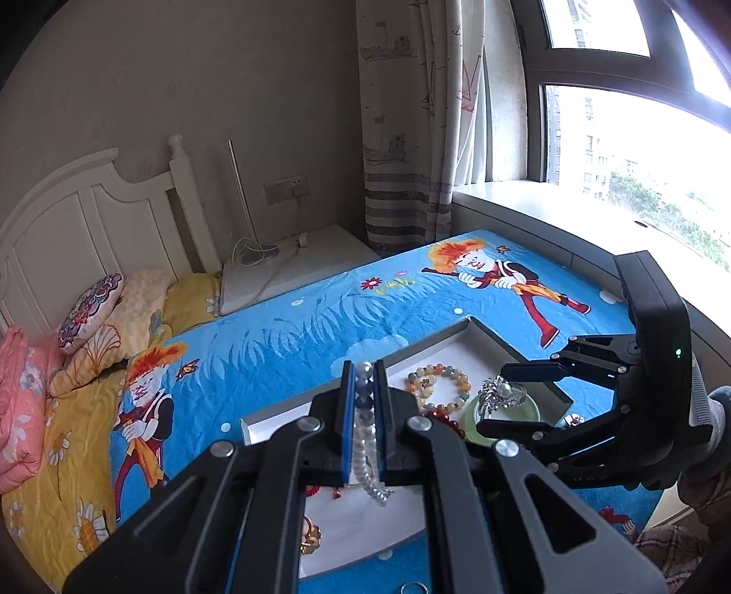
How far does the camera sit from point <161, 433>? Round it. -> 26 centimeters
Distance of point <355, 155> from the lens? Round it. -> 108 centimeters
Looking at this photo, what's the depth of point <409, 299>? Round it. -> 43 centimeters
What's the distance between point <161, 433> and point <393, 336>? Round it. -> 34 centimeters
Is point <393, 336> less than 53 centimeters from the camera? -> yes
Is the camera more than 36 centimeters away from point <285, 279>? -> yes
